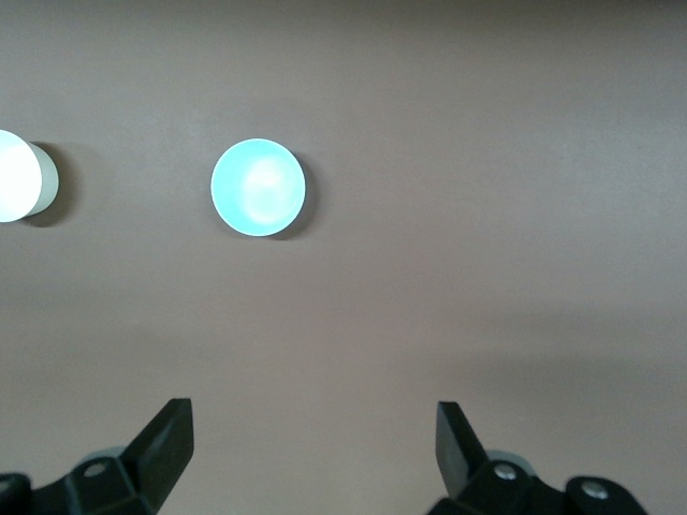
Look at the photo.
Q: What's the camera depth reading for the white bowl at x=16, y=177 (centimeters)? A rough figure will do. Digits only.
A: 54
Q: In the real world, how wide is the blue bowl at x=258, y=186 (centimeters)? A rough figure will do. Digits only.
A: 12
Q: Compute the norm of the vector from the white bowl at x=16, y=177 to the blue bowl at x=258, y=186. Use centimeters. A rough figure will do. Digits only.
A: 32
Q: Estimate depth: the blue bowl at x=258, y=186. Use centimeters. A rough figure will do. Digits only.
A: 56
